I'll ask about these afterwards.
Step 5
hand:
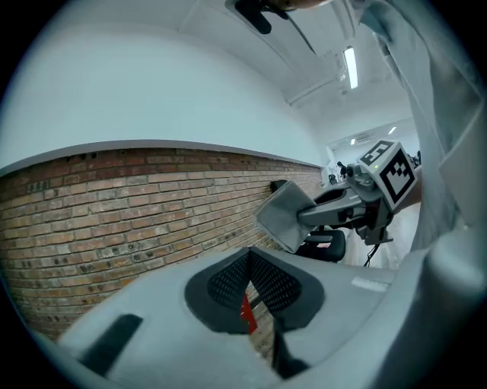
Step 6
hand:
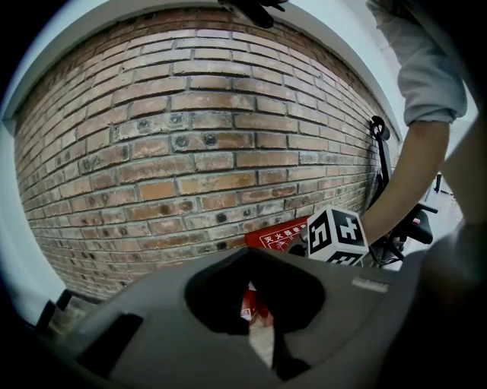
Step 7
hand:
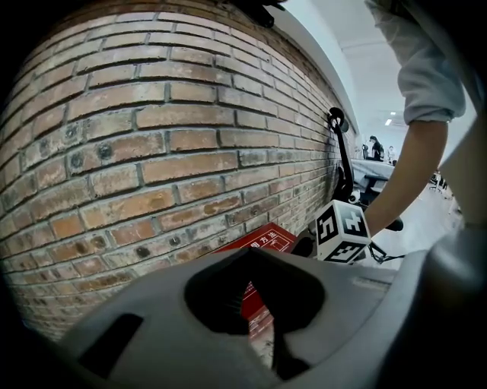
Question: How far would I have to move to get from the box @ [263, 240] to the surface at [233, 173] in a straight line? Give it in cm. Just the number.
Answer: 22.9

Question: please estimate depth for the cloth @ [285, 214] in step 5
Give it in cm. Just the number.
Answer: 18.8

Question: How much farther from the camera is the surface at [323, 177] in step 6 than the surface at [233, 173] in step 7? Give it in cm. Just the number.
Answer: 15.2

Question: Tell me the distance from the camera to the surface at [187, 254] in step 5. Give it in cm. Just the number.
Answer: 61.4

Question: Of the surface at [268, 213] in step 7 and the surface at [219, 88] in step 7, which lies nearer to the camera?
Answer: surface at [219, 88] in step 7

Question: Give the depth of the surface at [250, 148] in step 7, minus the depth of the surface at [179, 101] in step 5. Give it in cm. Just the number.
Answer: -22.3

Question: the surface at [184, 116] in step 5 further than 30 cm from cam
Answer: Yes.

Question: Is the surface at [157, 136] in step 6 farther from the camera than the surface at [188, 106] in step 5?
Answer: No.

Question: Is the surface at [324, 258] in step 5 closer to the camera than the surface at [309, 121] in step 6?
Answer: No.

